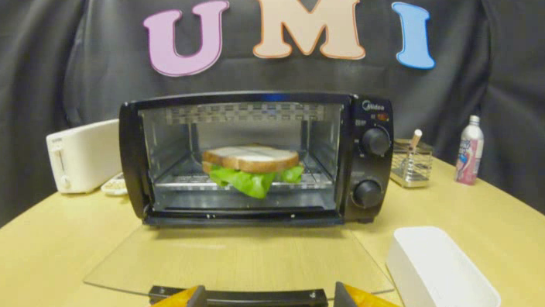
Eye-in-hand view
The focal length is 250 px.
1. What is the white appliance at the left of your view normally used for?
It looks like a toaster, which is normally used to brown slices of bread.
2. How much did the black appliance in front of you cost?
I can't tell its price.
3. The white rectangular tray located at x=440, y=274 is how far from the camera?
16.0 centimeters
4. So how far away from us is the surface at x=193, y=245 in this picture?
29.3 centimeters
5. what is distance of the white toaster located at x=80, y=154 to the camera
47.2 centimeters
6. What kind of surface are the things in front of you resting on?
A light yellowish tabletop
